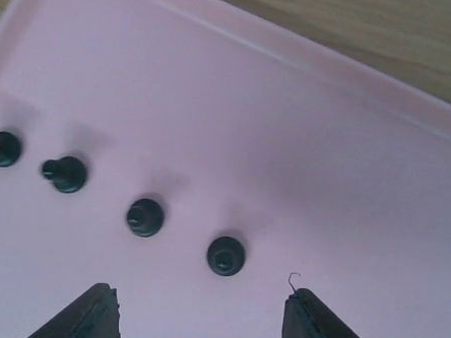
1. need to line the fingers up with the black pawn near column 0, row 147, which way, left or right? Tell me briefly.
Confirmed: left.
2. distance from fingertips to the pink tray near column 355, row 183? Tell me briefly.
Close to 0.096 m.
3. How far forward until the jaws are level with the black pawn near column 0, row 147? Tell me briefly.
About 0.080 m, forward only.
